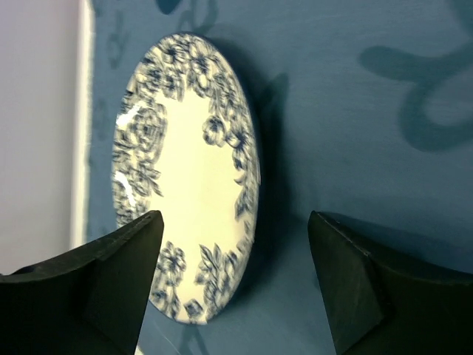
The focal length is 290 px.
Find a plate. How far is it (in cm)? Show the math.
Position in the image: (186, 162)
Opposite edges: (177, 320), (194, 35)
Apparent size = √((194 - 177)² + (320 - 35)²) = 286 px
Actual size ≈ 20.6 cm
Depth = focal length × actual size / apparent size = 290 × 20.6 / 286 = 20.9 cm
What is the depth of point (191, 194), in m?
0.23
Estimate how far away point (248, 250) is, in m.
0.16
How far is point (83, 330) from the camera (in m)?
0.07
